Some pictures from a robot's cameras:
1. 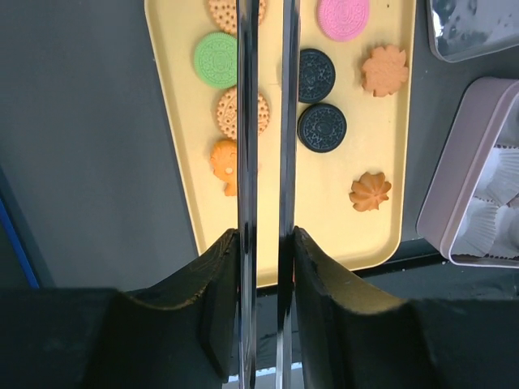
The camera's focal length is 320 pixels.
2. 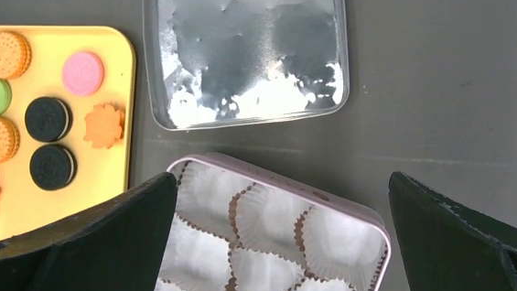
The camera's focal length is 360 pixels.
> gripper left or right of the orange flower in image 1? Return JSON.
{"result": "left"}
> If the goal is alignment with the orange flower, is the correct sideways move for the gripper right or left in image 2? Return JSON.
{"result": "left"}
